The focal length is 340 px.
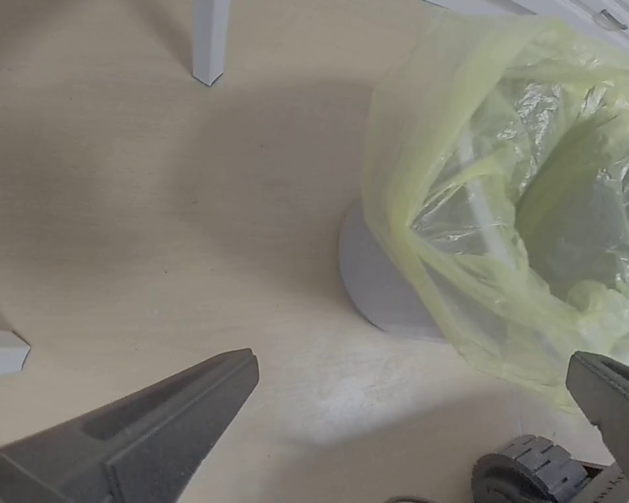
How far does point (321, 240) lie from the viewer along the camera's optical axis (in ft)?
1.18

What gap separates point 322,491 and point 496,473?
0.576 ft

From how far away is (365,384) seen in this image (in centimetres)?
34.0

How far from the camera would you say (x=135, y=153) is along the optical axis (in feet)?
1.07

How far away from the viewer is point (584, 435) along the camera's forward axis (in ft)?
1.28

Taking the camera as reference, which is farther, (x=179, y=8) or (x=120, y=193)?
(x=179, y=8)

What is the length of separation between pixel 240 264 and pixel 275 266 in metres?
0.03

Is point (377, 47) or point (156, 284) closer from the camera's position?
point (156, 284)

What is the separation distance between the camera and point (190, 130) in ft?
1.13

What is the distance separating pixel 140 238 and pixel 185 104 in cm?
14.6

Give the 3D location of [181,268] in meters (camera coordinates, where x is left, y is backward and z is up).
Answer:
(0.122, -0.321, -0.017)

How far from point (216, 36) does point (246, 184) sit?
0.481 ft

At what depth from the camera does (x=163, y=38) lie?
354 millimetres

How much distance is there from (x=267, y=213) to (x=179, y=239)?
88 millimetres

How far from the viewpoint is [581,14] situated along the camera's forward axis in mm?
448

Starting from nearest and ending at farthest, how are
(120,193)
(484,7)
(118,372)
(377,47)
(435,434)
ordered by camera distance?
1. (118,372)
2. (120,193)
3. (435,434)
4. (377,47)
5. (484,7)

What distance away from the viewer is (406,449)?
0.33 metres

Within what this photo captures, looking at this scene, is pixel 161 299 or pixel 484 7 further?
pixel 484 7

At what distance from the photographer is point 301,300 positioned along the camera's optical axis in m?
0.34

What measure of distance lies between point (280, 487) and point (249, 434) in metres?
0.06

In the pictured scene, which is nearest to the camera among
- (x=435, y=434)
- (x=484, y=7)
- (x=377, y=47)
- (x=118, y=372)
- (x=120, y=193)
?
(x=118, y=372)

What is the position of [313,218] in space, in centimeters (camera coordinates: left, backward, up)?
(0.2, -36.3, 3.4)

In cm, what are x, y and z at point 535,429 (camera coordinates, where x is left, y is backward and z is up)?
(-27.2, -37.5, -25.2)
